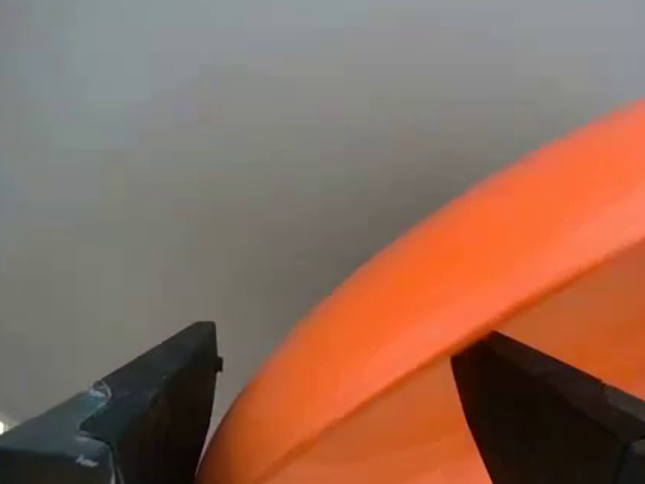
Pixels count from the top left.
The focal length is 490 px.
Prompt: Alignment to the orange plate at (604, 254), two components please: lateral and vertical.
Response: right: 26 mm, up: 36 mm

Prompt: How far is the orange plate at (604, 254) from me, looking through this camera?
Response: 58 mm

